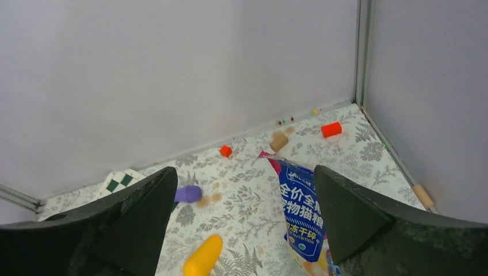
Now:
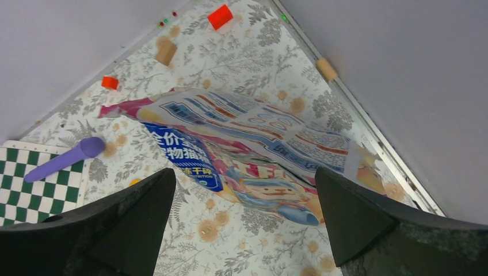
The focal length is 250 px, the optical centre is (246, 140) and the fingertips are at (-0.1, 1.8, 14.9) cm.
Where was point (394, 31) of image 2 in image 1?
out of view
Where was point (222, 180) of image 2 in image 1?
[323, 249]
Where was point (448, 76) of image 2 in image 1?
out of view
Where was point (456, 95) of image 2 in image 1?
out of view
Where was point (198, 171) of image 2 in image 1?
[303, 232]
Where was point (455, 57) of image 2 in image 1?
out of view
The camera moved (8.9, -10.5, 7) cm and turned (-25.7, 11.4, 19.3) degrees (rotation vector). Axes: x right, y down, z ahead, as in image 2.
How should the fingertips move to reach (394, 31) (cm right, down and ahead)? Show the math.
Same point in image 1: out of view, so can't triangulate
Depth ≈ 28.9 cm
Right of the camera ≈ 17.4 cm
Down from the camera ≈ -12.8 cm
Offset = (right, down, depth) - fingertips = (17.4, -12.8, 28.9) - (-0.1, 1.8, 14.9) = (17.5, -14.6, 14.0) cm
Between the fingers? no
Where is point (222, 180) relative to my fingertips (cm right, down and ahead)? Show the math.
Same point in image 1: (323, 249)
Lens distortion: small
Without the rotation = (323, 249) rotated by (25.7, -11.4, -19.3) degrees = (278, 111)
Parallax in y = 111 - 180 = -69 px
Pixels from centre = 111 - 140 = -29 px
Depth = (focal length × move down - pixels from centre × move ahead) / parallax = (250 × (-10.5) - (-29) × 7) / (-69) = (-2625 - (-203)) / (-69) = -2422 / (-69) = 35.1 cm
Right of the camera = (x - centre x) × depth / focal length = (222 - 246) × 35.1 / 250 = -3.4 cm
Down from the camera = (y - centre y) × depth / focal length = (180 - 140) × 35.1 / 250 = 5.6 cm
Offset = (right, down, depth) - fingertips = (-3.4, 5.6, 35.1) - (-0.1, 1.8, 14.9) = (-3.3, 3.8, 20.2) cm
Between the fingers? no
